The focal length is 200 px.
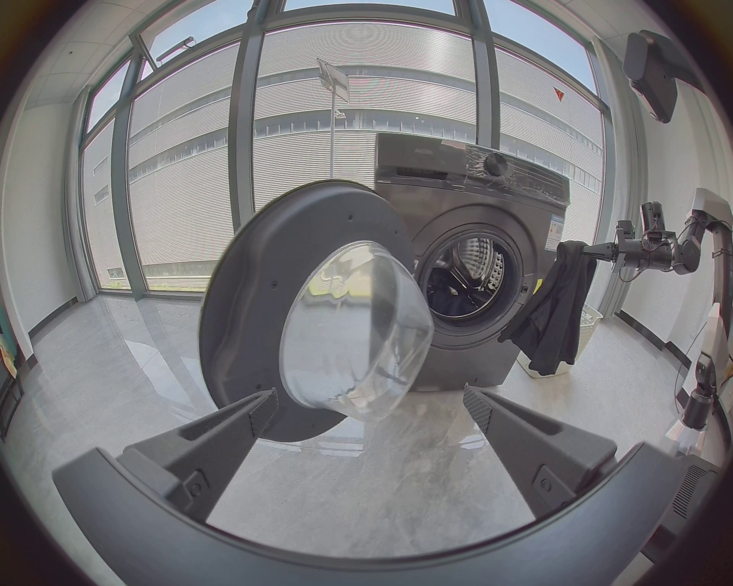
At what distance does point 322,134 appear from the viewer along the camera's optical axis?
95.8cm

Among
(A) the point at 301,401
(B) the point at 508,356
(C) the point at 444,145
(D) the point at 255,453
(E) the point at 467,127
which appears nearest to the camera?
(A) the point at 301,401

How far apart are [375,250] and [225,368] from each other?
0.25 m

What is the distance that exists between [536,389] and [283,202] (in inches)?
44.43

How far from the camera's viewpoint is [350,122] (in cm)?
92.6

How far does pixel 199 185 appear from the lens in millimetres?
980

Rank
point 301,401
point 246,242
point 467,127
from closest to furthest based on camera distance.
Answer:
1. point 246,242
2. point 301,401
3. point 467,127

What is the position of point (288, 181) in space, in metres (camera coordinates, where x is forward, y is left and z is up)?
(1.078, 0.480, 0.686)

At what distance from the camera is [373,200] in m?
0.27

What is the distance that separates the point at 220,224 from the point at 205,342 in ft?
4.41

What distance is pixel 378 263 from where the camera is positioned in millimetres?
298

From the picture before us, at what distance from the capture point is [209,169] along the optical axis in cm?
93.5

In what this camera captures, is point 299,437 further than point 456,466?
No

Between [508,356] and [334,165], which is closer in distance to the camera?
[508,356]

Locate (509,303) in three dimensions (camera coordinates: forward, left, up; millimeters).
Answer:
(548, -456, -36)

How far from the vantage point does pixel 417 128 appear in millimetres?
934

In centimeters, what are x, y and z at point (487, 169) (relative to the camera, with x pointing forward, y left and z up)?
(38.2, -29.1, 29.6)

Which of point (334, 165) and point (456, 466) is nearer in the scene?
point (456, 466)

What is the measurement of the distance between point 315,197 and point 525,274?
2.066 feet

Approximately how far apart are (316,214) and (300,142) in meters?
1.17

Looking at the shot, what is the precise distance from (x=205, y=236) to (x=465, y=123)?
1865 mm

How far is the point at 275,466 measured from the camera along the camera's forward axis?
44.0 centimetres

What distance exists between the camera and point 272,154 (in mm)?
1002
